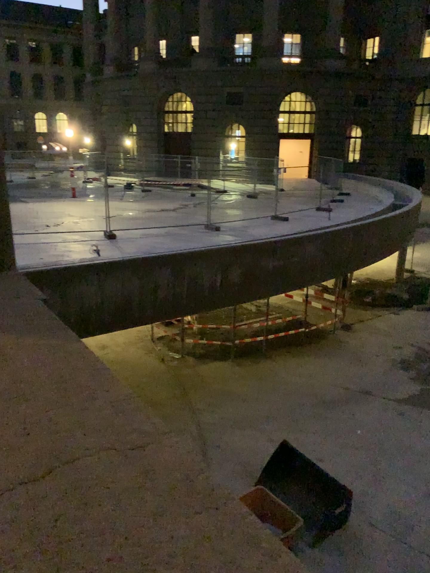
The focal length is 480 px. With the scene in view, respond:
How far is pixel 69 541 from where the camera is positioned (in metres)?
0.60

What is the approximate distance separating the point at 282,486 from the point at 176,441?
20 cm

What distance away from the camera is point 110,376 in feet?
3.39

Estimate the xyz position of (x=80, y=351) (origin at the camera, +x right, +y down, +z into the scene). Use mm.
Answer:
(-320, 171, 1140)

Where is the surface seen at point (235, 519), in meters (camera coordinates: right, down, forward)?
(0.03, 0.32, 0.64)

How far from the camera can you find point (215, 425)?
910 mm

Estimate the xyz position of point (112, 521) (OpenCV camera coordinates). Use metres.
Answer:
(-0.13, 0.32, 0.62)

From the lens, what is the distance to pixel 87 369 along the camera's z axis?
41.2 inches

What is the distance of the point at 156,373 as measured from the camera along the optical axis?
1.12 meters

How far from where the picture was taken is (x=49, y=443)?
0.78 meters

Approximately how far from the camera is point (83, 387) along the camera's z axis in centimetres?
96

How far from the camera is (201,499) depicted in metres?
0.68

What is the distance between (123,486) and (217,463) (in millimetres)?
159

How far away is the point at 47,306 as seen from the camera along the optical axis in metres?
1.46
